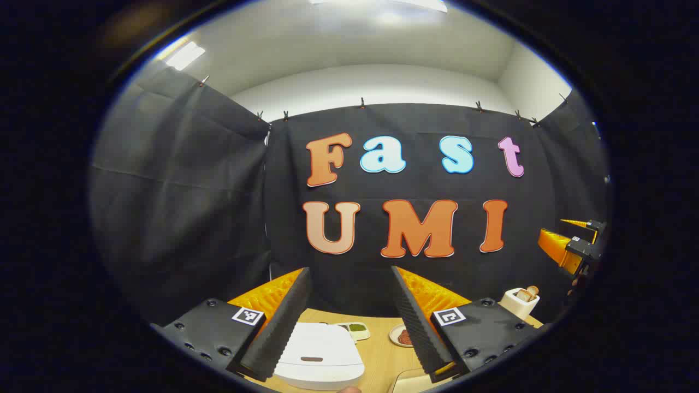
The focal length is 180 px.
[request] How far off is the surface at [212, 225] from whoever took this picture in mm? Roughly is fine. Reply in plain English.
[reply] Relative to the camera, the surface at [212, 225] sits at a depth of 598 millimetres.
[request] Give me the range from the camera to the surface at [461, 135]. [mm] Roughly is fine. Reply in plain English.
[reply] The surface at [461, 135] lies at roughly 737 millimetres from the camera.
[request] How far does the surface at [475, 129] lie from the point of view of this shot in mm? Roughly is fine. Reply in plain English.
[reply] From the look of it, the surface at [475, 129] is 719 millimetres from the camera.
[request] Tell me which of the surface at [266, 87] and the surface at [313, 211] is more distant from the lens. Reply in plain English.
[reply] Of the pair the surface at [266, 87] and the surface at [313, 211], the one farther out is the surface at [266, 87].
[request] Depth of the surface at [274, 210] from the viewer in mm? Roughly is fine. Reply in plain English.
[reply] The depth of the surface at [274, 210] is 987 millimetres.
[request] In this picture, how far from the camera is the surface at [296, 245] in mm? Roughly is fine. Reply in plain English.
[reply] From the lens, the surface at [296, 245] is about 920 millimetres away.
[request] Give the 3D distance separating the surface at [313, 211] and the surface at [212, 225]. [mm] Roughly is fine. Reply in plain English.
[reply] A string stretched from the surface at [313, 211] to the surface at [212, 225] would measure 528 millimetres.
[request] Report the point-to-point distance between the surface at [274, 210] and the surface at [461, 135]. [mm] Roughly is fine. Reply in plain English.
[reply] The surface at [461, 135] lies at a distance from the surface at [274, 210] of about 1179 millimetres.
